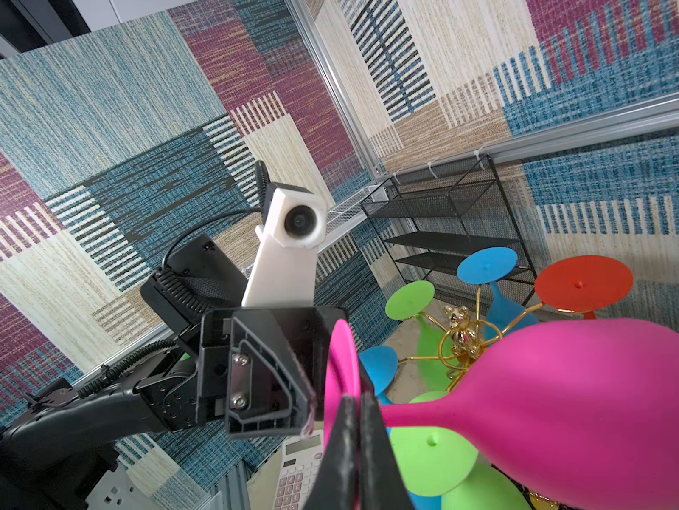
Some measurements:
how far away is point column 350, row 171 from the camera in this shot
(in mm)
I'd estimate 859 millimeters.
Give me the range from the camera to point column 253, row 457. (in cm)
Around 79.9 centimeters.
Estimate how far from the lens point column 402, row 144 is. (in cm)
72.9 centimeters or so.
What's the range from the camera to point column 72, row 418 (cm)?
Roughly 29.9 centimeters from the viewpoint.
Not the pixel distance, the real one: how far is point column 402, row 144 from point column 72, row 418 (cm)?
approx 73.4 centimeters
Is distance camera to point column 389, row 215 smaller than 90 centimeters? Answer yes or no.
Yes.
